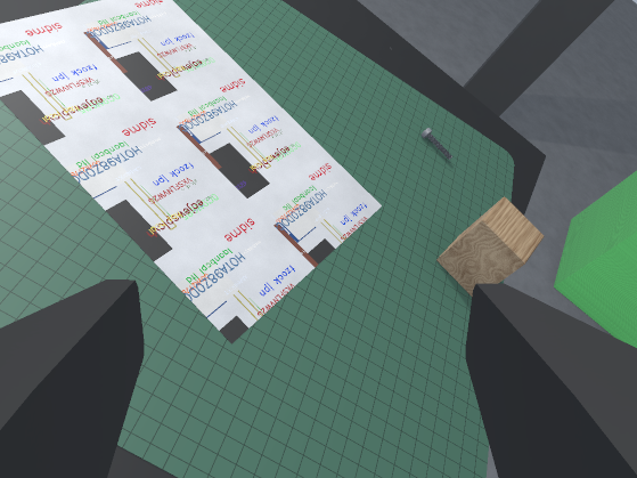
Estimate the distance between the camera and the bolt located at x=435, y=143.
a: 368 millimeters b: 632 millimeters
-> b
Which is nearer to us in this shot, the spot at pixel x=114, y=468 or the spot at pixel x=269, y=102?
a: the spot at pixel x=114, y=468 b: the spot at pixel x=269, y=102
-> a
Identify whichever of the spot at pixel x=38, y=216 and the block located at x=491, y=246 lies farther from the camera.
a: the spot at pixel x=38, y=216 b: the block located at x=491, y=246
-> b
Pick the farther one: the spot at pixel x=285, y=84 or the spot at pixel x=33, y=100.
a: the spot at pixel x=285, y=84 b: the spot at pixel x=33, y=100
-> a
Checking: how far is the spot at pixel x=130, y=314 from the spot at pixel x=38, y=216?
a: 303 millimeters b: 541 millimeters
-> a
